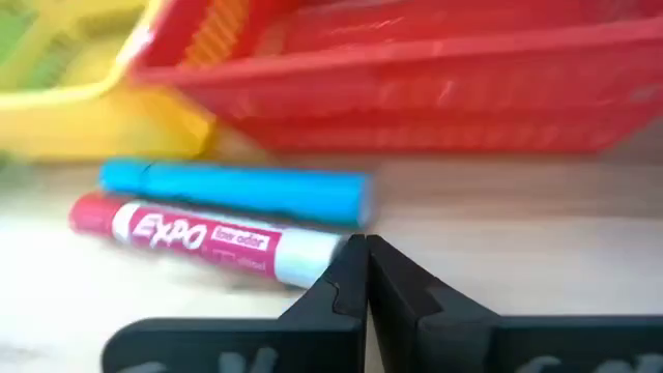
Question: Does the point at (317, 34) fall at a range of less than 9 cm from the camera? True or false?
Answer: false

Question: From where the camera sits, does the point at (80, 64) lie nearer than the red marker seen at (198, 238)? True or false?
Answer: false

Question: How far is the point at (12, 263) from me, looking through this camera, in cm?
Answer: 16.0 cm

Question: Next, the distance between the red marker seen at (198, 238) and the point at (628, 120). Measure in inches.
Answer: 5.1 in

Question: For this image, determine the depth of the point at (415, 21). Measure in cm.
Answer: 15.3 cm

